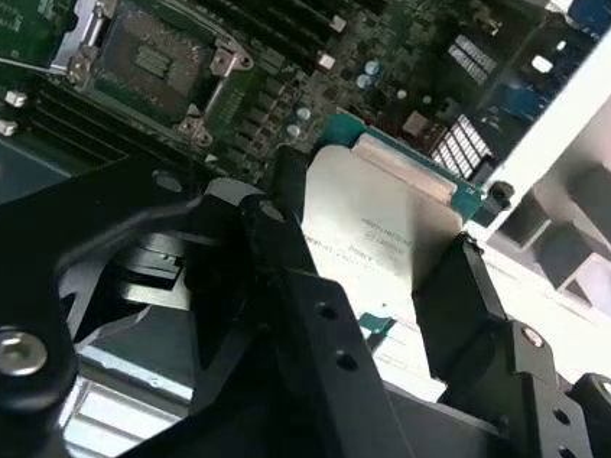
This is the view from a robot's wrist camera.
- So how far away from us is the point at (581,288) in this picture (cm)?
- 42.7 cm, roughly.
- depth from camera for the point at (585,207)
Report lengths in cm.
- About 37.5 cm.
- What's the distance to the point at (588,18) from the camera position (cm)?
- The point at (588,18) sits about 21.5 cm away.
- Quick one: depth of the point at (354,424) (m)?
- Looks like 0.067 m.
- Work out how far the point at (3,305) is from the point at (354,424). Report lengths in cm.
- About 4.3 cm apart.
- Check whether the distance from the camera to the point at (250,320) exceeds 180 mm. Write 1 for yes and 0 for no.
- 0
